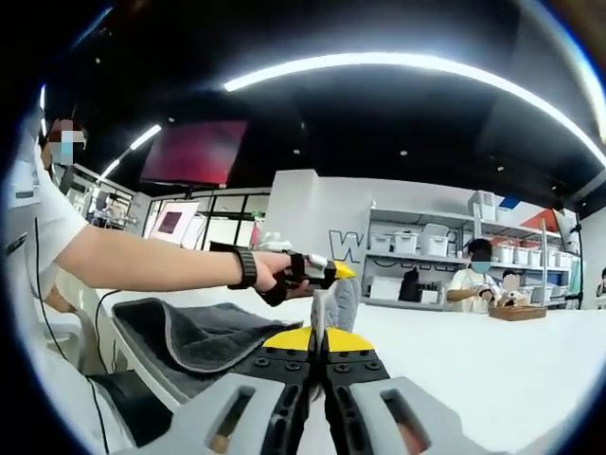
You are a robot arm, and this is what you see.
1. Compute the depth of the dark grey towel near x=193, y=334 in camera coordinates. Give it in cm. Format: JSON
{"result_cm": 21.5}
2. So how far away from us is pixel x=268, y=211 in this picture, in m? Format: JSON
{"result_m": 3.237}
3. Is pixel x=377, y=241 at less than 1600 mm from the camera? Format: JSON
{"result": false}
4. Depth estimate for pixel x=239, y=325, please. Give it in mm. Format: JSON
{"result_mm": 360}
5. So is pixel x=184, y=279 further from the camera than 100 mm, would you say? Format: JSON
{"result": true}
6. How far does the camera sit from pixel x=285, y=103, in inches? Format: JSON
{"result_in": 81.6}
